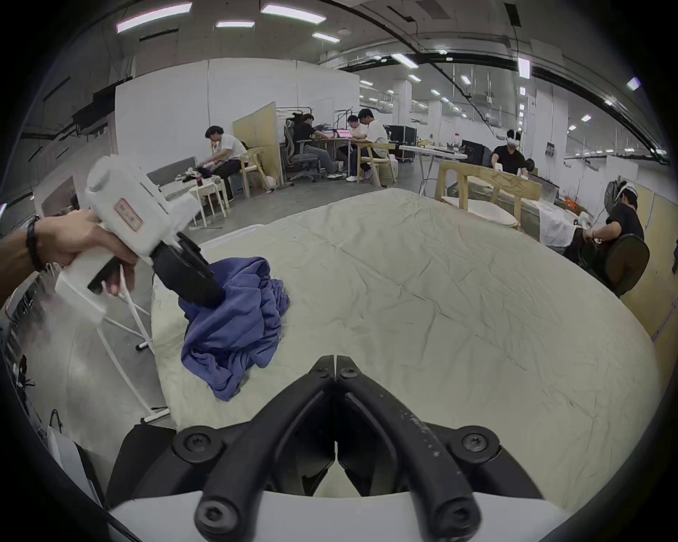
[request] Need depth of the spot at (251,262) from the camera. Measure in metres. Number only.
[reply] 0.309
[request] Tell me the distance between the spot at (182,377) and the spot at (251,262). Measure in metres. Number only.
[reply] 0.228
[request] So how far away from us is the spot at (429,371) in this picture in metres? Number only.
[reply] 0.242
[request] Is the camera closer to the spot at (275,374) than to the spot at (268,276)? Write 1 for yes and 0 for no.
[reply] 1
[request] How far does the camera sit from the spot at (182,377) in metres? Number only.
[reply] 0.225
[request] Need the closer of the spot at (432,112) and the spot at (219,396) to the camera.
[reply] spot at (219,396)
